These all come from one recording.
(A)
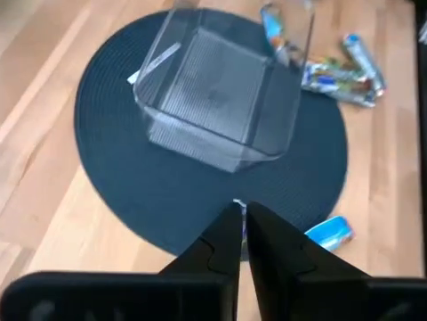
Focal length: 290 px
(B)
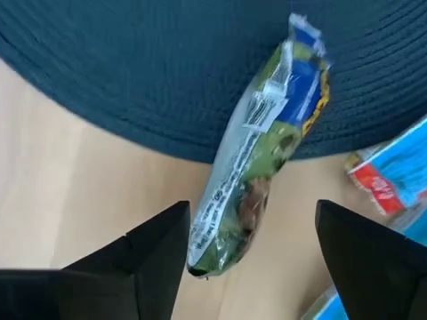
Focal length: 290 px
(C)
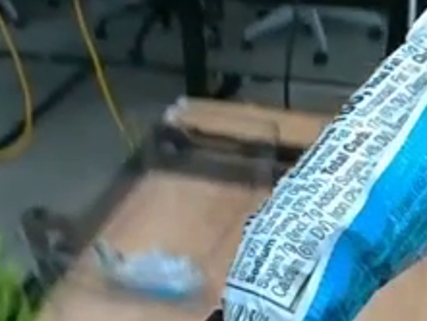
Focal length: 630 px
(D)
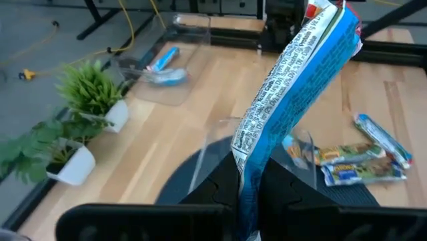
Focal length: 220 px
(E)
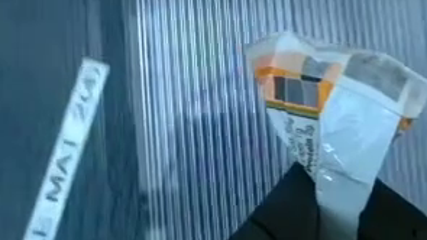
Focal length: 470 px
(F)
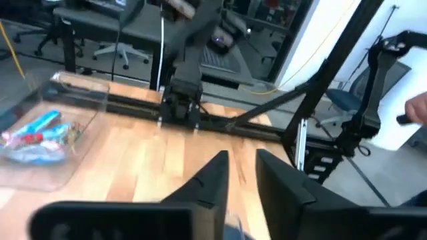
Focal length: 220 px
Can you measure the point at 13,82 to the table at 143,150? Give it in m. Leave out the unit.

2.170

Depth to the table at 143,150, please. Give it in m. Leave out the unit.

0.529

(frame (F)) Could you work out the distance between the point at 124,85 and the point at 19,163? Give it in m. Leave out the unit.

0.404

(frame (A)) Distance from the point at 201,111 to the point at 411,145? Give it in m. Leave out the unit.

0.359

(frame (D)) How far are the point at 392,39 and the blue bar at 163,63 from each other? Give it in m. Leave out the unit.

0.652

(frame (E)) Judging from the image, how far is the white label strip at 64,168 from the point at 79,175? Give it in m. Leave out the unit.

0.006

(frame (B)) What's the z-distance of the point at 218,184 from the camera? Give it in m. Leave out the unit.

0.126

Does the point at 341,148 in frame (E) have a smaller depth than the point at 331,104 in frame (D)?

Yes

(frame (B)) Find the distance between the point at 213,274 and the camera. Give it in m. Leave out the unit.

0.122

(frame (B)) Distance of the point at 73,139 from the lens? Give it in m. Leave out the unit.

0.143

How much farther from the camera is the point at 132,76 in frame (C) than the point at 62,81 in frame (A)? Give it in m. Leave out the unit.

2.690

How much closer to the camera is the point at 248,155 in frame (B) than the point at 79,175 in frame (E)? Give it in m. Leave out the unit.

0.051

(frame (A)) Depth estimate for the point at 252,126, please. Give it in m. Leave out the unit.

0.399

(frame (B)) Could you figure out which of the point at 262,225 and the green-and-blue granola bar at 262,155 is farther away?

point at 262,225

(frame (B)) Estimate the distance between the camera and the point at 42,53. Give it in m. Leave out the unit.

0.137

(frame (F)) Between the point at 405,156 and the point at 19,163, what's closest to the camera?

point at 19,163

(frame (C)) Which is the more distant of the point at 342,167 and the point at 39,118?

point at 39,118

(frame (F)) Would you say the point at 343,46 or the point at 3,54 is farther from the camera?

point at 3,54

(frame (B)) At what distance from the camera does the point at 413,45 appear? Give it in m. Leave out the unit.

0.158

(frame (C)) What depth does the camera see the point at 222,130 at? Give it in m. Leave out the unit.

0.827

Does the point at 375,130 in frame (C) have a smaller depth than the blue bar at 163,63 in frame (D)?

Yes

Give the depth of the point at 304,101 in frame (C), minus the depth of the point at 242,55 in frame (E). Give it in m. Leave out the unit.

2.525

